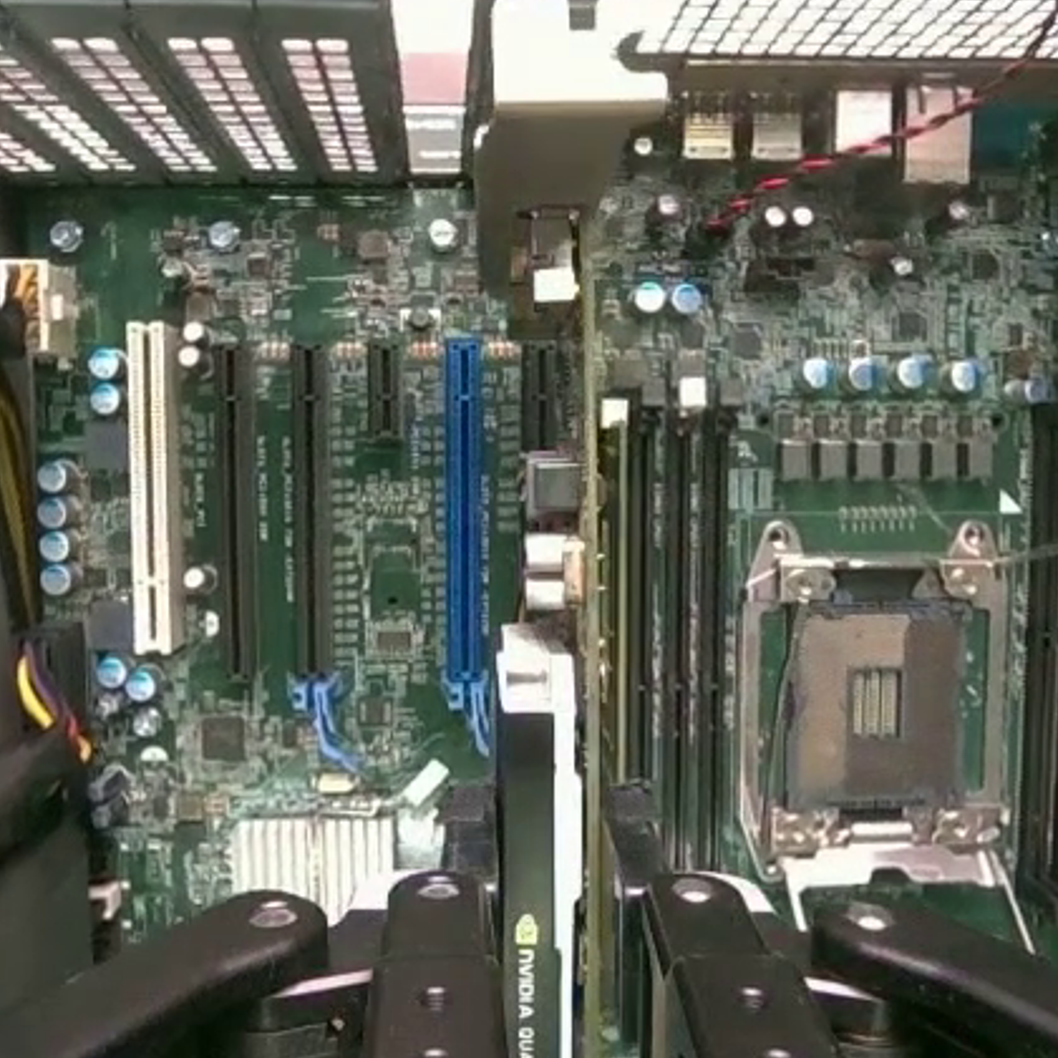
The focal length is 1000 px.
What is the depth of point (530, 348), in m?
0.261
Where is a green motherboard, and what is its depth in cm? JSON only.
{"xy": [364, 625], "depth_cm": 27.3}
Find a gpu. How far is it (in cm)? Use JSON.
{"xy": [540, 767], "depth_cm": 13.8}
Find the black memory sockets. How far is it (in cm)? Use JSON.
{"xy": [671, 580], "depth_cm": 27.3}
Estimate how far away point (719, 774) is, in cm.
27.6
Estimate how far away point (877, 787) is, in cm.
27.9
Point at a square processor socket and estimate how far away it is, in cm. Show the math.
Location: (870, 706)
Endpoints: (872, 555), (872, 852)
Size in pixels = 852 − 555 = 297 px
True size ≈ 8.4 cm
Distance = focal length × true size / size in pixels = 1000 × 8.4 / 297 = 28.3 cm
